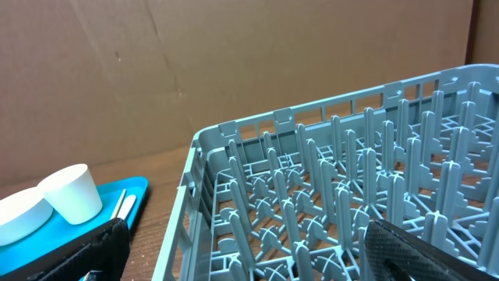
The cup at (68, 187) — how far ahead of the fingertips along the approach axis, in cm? 25.3 cm
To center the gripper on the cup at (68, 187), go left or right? left
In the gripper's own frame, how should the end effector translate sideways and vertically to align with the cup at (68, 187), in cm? left: 28.3 cm, then down: 16.1 cm
